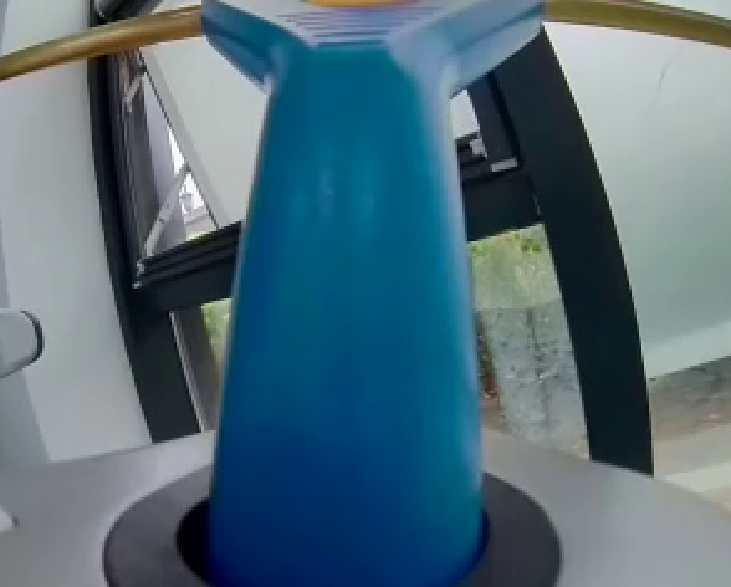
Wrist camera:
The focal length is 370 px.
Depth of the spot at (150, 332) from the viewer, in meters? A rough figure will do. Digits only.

0.84

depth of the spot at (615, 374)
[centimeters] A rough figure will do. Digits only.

40

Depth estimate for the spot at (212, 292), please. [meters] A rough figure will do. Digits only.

0.71

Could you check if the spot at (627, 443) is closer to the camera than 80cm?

Yes

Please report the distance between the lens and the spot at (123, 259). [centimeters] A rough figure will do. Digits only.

80

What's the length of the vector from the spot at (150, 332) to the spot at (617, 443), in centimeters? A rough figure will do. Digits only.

93

